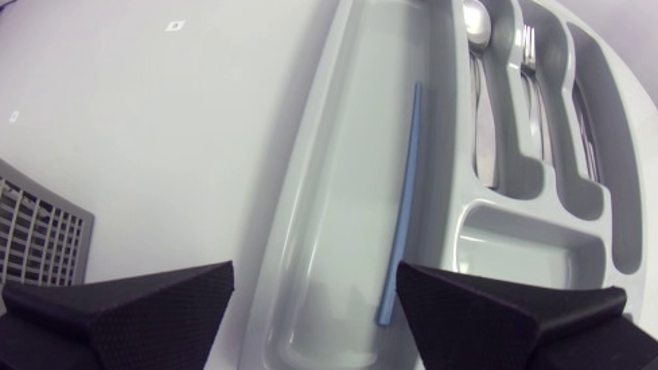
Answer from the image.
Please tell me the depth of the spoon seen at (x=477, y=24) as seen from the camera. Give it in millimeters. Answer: 238 mm, roughly.
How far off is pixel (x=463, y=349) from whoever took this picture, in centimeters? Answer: Approximately 6.2 cm.
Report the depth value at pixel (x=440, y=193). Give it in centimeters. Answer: It's roughly 16.1 cm from the lens.
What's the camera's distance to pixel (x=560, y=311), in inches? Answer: Roughly 1.6 in.
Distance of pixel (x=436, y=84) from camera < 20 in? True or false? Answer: True.
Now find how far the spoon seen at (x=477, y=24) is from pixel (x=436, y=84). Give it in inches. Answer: 4.1 in
